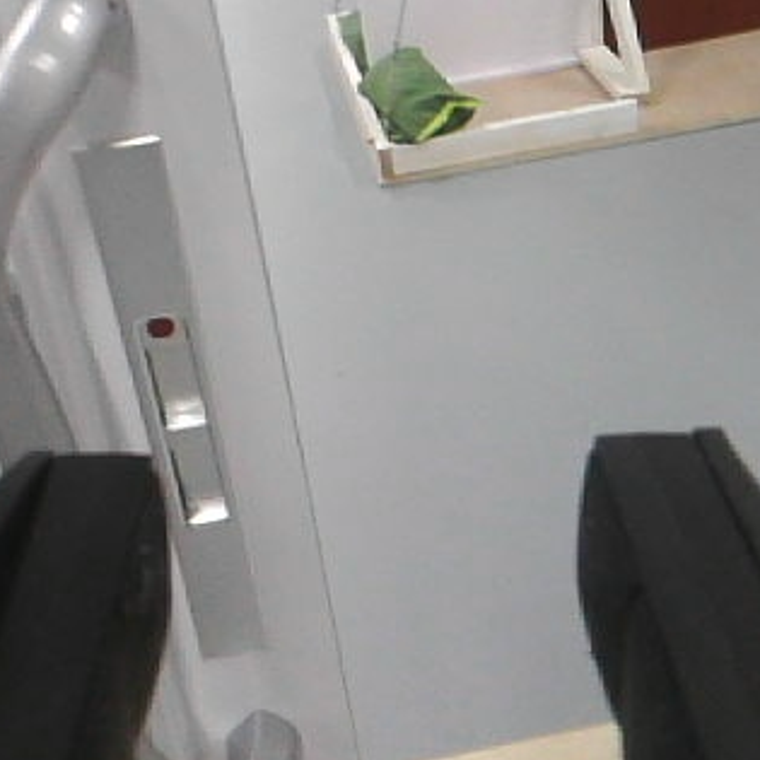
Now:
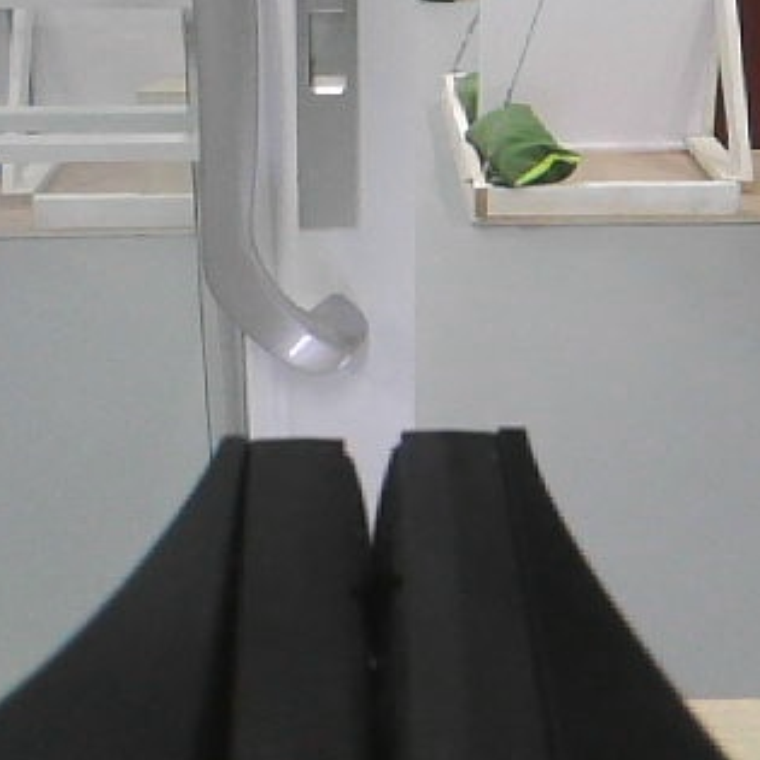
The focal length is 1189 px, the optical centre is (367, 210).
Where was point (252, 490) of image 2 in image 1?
on the gripper
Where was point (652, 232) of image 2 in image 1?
[560, 163]
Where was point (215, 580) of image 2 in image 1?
on the gripper
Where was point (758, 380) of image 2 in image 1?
[687, 319]
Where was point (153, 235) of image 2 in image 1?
hidden
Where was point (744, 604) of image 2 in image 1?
hidden
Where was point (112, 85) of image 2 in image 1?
out of view
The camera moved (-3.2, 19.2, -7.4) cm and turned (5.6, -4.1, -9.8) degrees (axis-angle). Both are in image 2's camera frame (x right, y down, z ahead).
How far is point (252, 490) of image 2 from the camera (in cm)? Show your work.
Same point in image 1: it moves with the camera, so can't triangulate
Depth by eye ≈ 10.4 cm
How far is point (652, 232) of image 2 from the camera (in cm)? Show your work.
Same point in image 1: (560, 163)
Lens distortion: small
With the camera's turn undone = (560, 163) rotated by (-5.6, 4.1, 9.8) degrees = (644, 320)
Disparity in y = 320 - 232 = 88 px
Pixels from centre = 320 - 210 = 110 px
Depth = (focal length * move down - pixels from centre * move ahead) / disparity = (1189 * 19.2 - 110 * (-7.4)) / 88 = (22828.8 - (-814)) / 88 = 23642.8 / 88 = 268.7 cm
